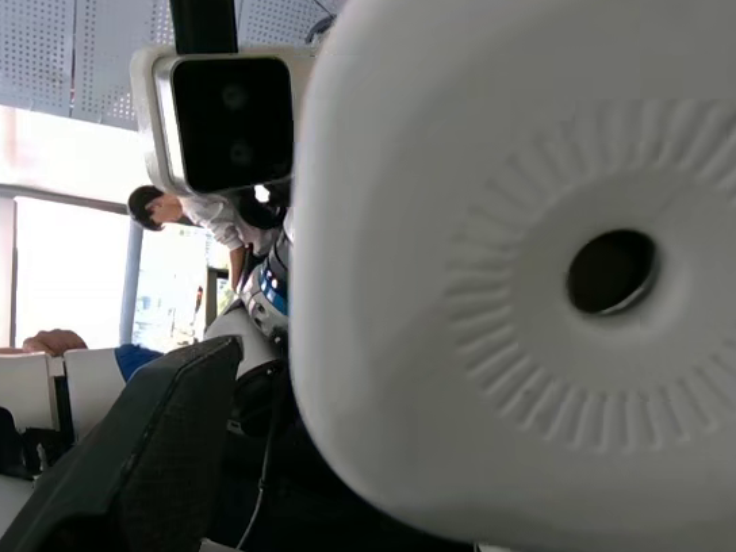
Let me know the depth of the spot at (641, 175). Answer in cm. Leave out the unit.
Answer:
7.1
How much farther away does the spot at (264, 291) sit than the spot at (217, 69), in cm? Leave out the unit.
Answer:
15.6
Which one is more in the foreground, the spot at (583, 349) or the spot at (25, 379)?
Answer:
spot at (583, 349)
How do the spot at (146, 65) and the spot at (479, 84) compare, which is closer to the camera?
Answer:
spot at (479, 84)
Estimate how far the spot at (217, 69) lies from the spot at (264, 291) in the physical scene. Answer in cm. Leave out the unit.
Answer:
17.5
